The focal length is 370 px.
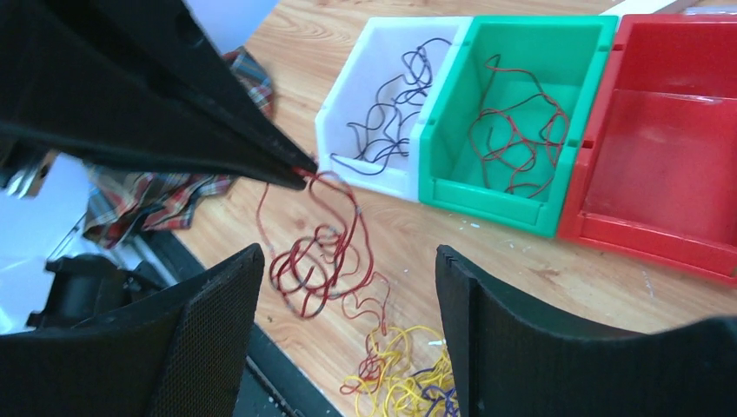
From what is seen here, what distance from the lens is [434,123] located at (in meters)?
0.321

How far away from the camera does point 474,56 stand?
35.3 cm

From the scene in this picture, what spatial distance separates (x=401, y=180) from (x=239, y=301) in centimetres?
25.5

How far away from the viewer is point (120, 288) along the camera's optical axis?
0.376 m

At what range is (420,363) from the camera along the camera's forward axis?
32.4cm

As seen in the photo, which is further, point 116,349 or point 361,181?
point 361,181

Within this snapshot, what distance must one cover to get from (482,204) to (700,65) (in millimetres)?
201

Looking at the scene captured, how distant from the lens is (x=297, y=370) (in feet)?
1.213

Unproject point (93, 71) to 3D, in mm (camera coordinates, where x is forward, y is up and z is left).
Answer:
(76, 28, 56)

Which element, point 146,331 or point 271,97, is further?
point 271,97

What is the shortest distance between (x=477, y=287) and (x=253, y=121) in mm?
87

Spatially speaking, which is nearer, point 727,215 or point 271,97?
point 727,215

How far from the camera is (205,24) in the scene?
0.623 meters

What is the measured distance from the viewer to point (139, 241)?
1.785ft

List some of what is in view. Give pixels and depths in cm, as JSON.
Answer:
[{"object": "wooden table", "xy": [417, 229], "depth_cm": 37.6}]

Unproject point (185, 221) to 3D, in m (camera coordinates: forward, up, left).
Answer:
(0.510, -0.020, 0.246)

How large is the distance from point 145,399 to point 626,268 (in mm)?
332

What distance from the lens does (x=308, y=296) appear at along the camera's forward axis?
15.52 inches
